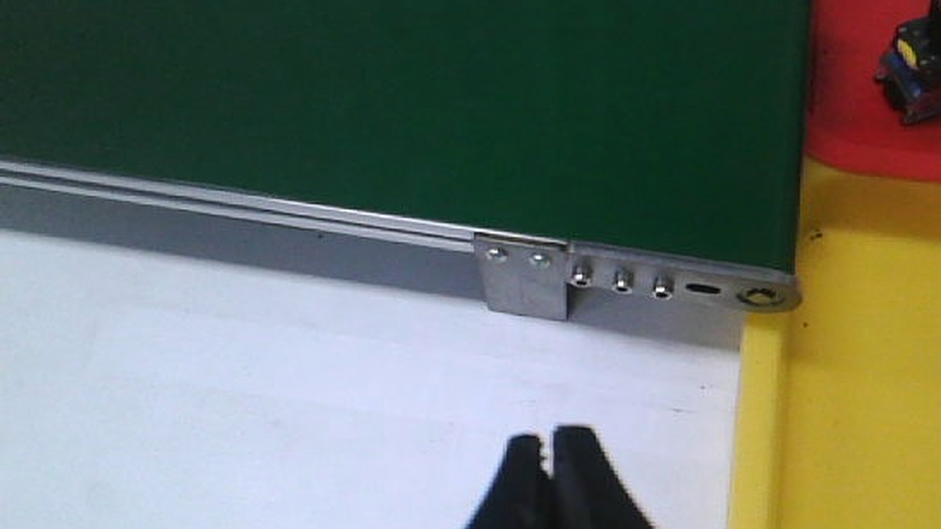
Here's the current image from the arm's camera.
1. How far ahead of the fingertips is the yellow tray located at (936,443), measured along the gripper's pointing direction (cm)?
18.1 cm
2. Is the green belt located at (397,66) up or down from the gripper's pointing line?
up
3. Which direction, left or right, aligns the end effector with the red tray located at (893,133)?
right
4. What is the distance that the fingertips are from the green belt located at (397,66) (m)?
0.236 m
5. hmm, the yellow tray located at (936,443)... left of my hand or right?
right
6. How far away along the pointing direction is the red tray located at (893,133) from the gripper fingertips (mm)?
276 mm
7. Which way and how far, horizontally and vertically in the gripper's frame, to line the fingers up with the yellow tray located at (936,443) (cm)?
14.4 cm to the right / 10.4 cm down
